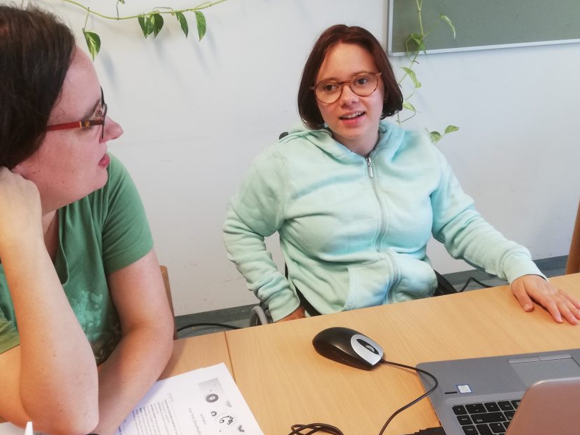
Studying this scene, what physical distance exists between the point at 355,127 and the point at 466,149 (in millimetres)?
1220

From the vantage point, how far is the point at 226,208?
2.18 meters

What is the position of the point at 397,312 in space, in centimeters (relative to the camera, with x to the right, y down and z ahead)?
(23, 21, 106)

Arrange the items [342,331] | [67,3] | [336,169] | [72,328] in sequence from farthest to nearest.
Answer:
1. [67,3]
2. [336,169]
3. [342,331]
4. [72,328]

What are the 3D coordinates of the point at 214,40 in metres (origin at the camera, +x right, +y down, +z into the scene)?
(-0.29, -0.68, 1.92)

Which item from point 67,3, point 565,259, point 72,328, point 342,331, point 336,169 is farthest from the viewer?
point 565,259

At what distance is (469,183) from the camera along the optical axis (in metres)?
2.42

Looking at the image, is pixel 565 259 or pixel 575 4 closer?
pixel 575 4

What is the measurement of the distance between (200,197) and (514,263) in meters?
1.35

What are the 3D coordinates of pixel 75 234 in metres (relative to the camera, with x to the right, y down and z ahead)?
(-0.40, 0.03, 0.92)

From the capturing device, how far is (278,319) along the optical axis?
133 centimetres

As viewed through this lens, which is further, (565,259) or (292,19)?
(565,259)

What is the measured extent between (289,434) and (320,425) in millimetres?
51

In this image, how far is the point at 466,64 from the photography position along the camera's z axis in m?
2.18

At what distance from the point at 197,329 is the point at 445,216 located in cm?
135

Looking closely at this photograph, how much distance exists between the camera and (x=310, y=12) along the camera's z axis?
1.96 m

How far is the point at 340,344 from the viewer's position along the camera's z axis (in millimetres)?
907

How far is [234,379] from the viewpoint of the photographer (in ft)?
2.92

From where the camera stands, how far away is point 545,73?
2.28 m

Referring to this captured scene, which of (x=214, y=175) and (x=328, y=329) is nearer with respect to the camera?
(x=328, y=329)

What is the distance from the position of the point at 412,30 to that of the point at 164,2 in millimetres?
982

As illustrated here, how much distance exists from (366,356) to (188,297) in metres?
1.56

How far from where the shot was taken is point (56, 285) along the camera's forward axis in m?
0.74
